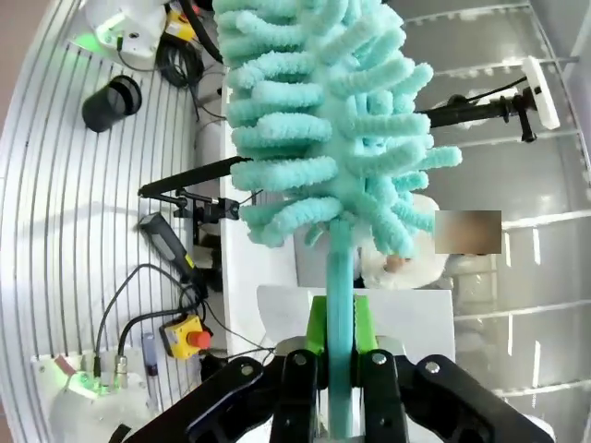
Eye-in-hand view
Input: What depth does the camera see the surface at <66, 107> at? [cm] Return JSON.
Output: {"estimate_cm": 49.4}
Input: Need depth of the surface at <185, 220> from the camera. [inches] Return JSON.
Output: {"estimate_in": 29.4}
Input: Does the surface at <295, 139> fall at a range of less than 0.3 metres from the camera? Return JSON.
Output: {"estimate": true}
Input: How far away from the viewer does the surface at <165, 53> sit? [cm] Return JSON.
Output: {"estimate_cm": 72.9}
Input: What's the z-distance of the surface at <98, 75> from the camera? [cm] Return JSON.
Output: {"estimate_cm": 55.9}
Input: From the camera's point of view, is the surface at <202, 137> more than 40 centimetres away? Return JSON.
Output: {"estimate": true}
